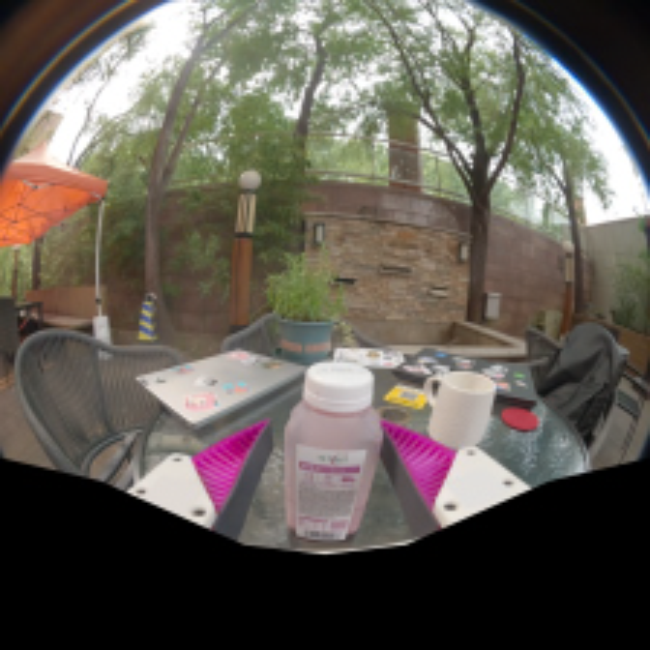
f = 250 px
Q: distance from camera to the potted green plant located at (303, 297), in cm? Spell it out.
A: sixty-two centimetres
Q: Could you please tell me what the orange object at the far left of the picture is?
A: It is an orange canopy or umbrella providing shade.
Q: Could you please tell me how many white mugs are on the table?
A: One mug
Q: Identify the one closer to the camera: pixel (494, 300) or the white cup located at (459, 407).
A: the white cup located at (459, 407)
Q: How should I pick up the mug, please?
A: By its handle, keeping it upright
